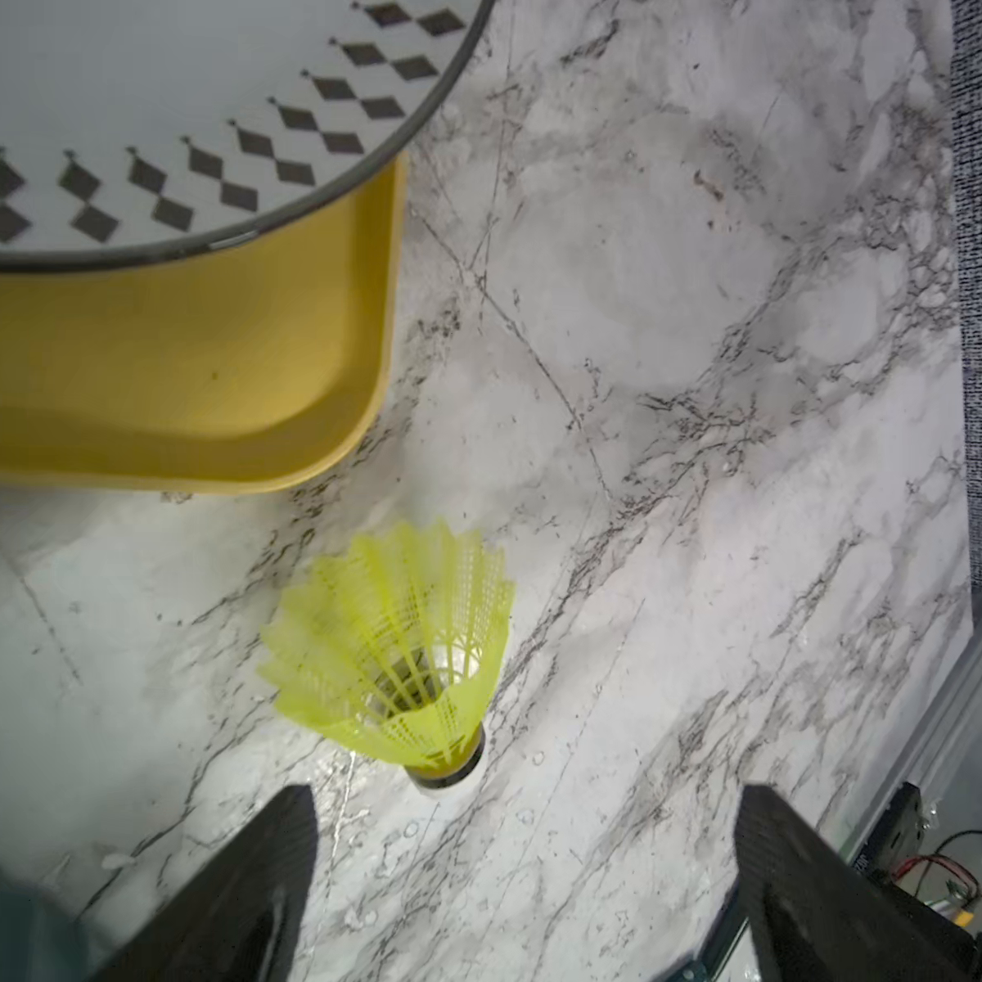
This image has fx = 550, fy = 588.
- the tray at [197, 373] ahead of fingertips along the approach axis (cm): 6.5
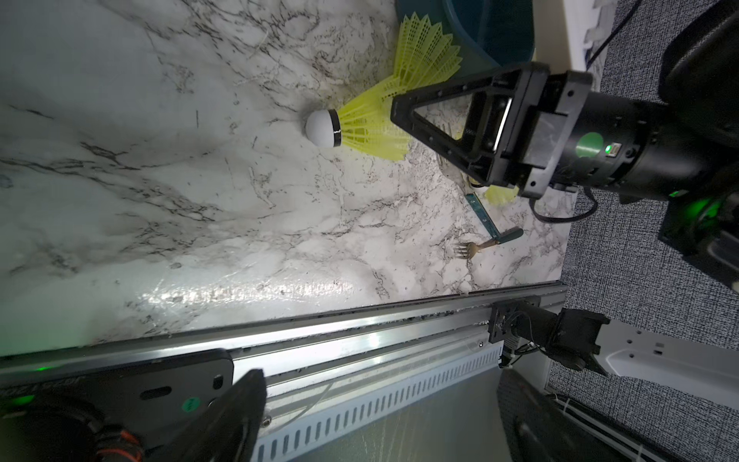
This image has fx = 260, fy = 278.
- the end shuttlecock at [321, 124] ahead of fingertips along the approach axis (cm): 15.0
